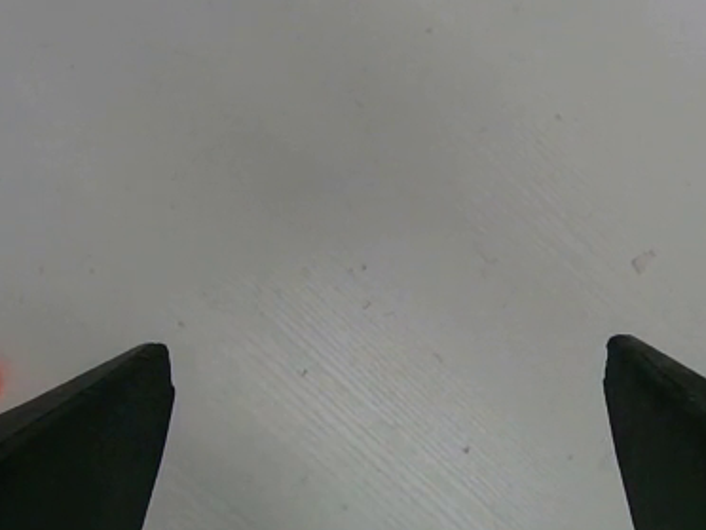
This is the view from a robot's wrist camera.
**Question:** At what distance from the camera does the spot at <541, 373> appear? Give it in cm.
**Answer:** 37.9

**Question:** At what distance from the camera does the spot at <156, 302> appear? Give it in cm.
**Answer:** 34.9

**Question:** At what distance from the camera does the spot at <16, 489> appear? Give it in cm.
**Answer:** 9.4

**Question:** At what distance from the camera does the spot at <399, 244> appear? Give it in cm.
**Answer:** 37.9

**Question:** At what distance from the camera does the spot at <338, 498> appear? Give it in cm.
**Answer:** 34.5

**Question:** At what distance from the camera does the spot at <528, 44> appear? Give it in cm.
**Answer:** 42.2

